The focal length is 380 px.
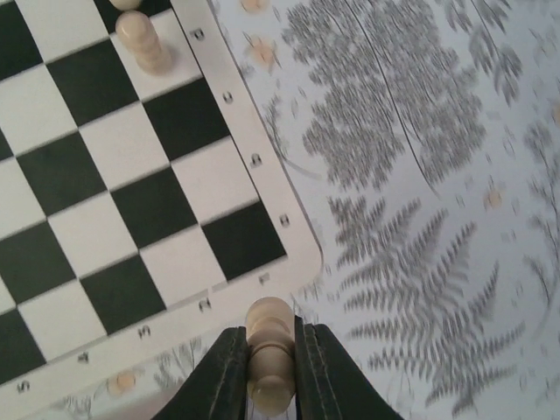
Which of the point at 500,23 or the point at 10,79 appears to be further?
the point at 500,23

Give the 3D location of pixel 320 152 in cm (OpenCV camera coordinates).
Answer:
(2.3, -3.3, 21.5)

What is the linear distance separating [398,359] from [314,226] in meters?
0.096

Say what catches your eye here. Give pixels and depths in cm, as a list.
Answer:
- pale pawn (270,325): 9.9 cm

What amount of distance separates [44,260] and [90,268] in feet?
0.083

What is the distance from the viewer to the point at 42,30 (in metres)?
0.195

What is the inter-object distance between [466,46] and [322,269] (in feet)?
0.503

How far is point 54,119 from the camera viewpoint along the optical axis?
0.652ft

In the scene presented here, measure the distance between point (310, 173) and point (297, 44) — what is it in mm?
72

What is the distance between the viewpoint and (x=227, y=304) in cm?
21.4

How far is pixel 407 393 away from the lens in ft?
0.750

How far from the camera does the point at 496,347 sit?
0.762ft

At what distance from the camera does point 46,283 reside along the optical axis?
8.00 inches

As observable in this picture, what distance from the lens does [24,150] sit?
19.8 centimetres

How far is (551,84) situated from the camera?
226 mm

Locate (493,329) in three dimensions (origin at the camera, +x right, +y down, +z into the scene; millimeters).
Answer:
(131, 73, 231)
